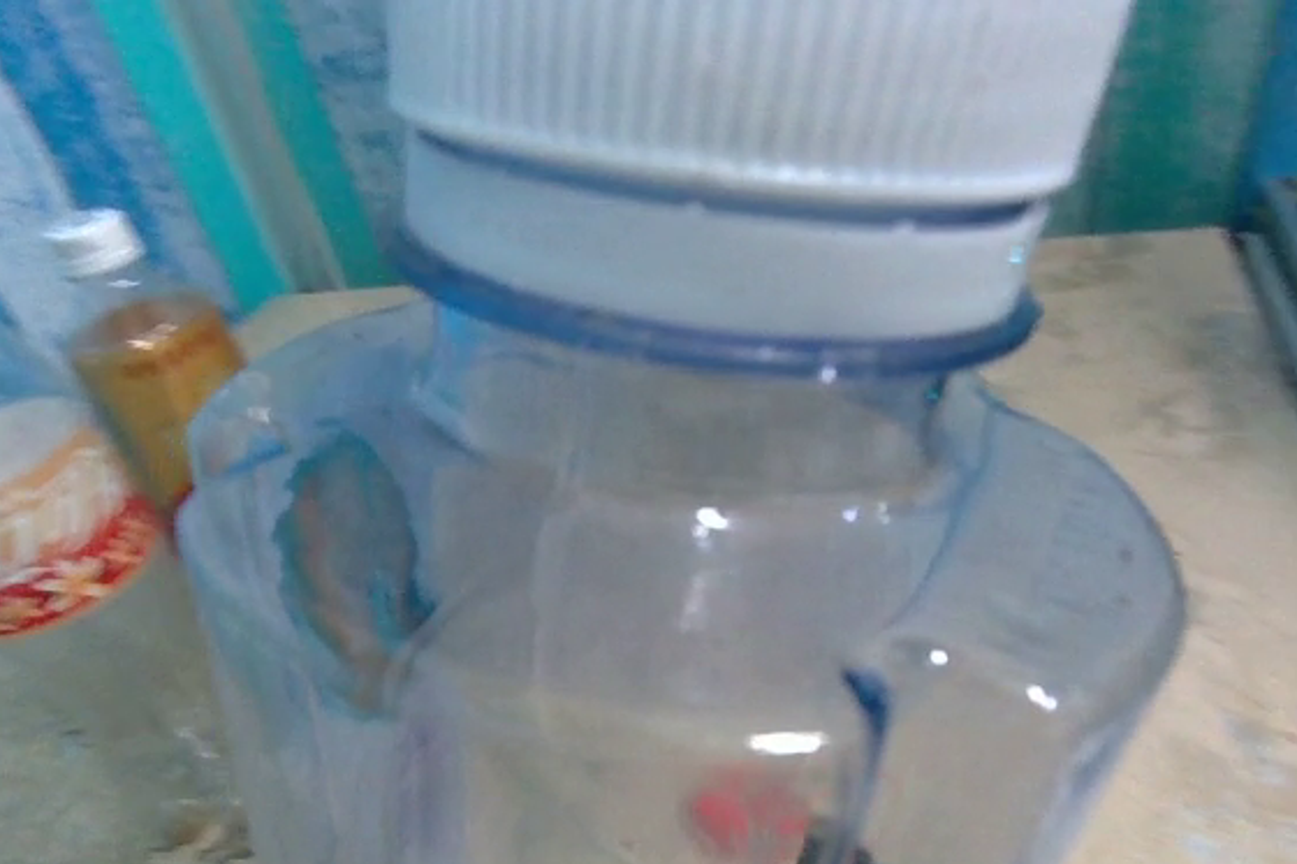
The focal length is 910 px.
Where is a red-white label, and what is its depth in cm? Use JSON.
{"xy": [22, 557], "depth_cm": 24.8}
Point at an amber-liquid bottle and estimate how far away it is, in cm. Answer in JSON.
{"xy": [151, 353], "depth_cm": 36.6}
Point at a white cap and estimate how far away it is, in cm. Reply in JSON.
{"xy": [96, 242], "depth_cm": 35.4}
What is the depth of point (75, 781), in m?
0.38
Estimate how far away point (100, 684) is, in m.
0.29
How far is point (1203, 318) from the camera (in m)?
0.46
